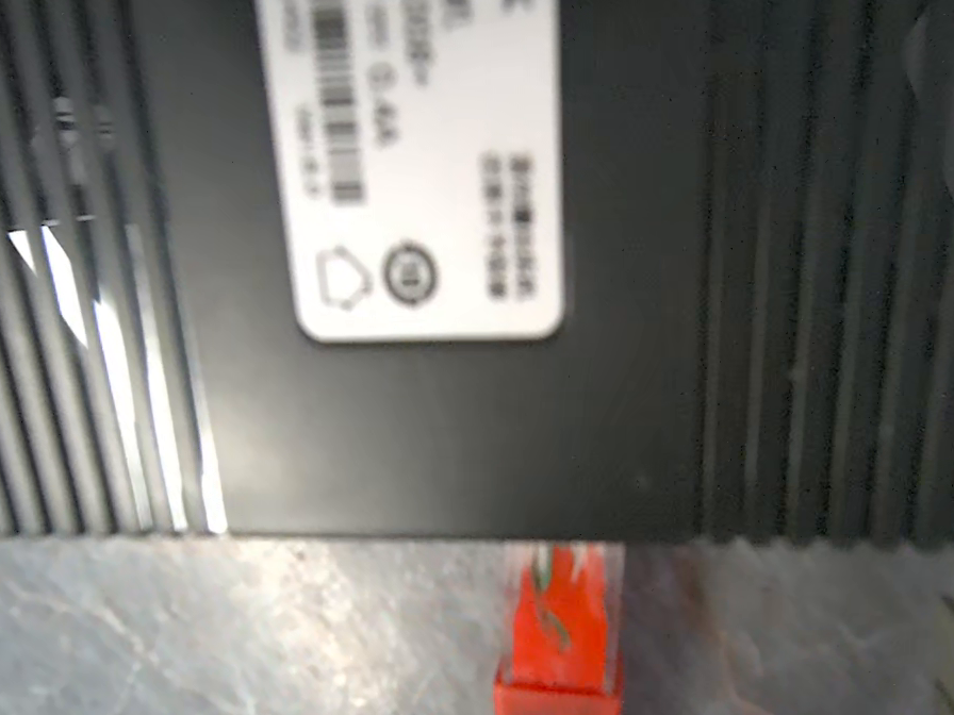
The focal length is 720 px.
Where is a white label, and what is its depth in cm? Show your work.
Location: (408, 56)
Edges: (276, 157), (558, 149)
Size in pixels = √((558 − 276)² + (157 − 149)²) = 282 px
True size ≈ 1.9 cm
Depth = focal length × true size ÷ size in pixels = 720 × 1.9 ÷ 282 = 4.9 cm
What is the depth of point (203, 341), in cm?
5.3
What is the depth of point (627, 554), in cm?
8.4
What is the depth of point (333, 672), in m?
0.094
